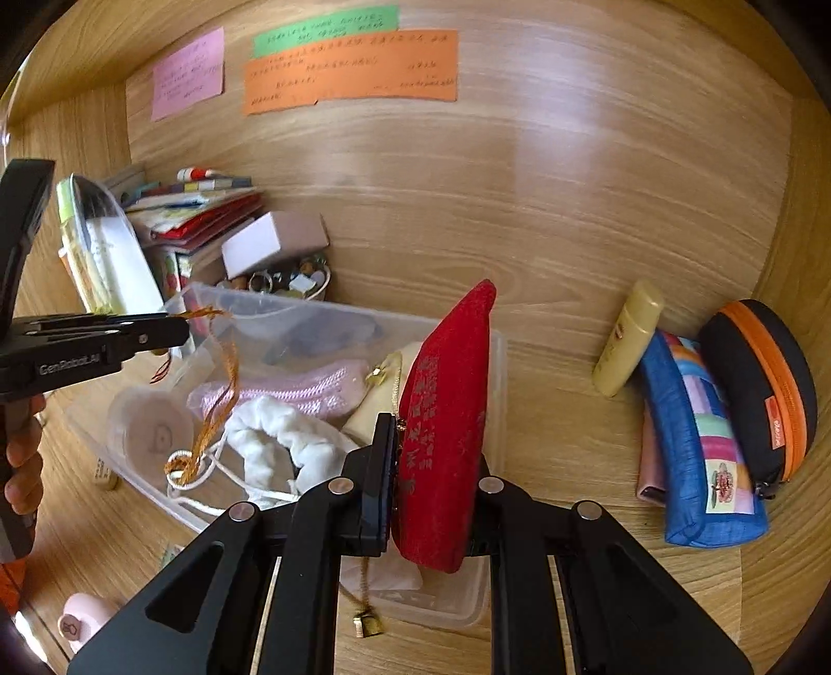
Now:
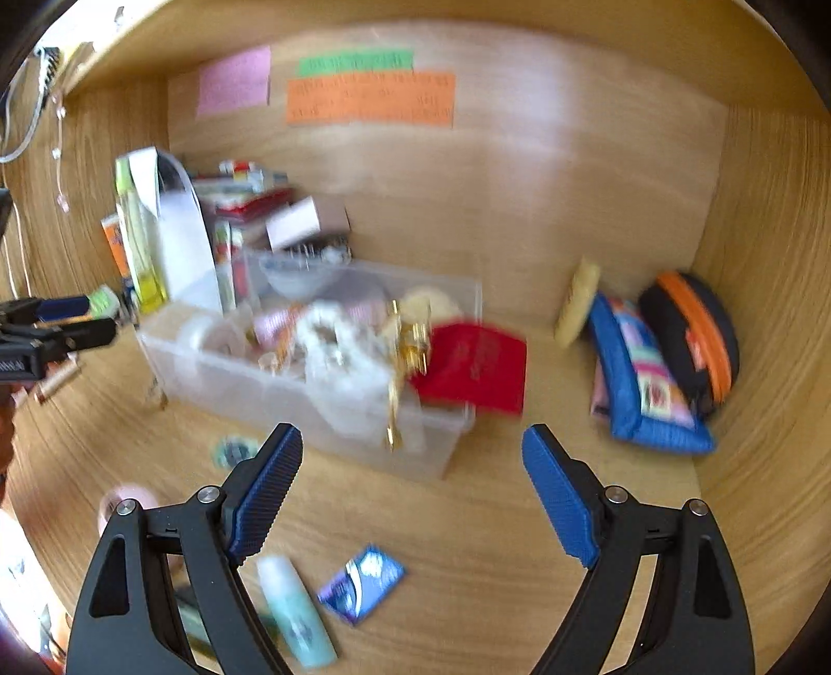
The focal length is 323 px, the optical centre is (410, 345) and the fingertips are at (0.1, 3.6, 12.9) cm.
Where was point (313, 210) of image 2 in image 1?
[273, 229]
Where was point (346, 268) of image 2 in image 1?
[318, 304]
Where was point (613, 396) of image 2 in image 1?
[669, 478]
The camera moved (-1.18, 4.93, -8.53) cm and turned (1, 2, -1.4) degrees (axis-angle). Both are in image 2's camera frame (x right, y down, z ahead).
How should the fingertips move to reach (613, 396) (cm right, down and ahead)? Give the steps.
Same point in image 1: (669, 478)
Lens distortion: too large to triangulate
Depth by eye ≈ 22.0 cm
Right of the camera ≈ 16.3 cm
Down from the camera ≈ 4.1 cm
From the fingertips = (right, down, depth) − fingertips = (16.3, 4.1, 22.0) − (0.1, 3.6, 12.9) = (16.2, 0.5, 9.1) cm
Between the fingers? no
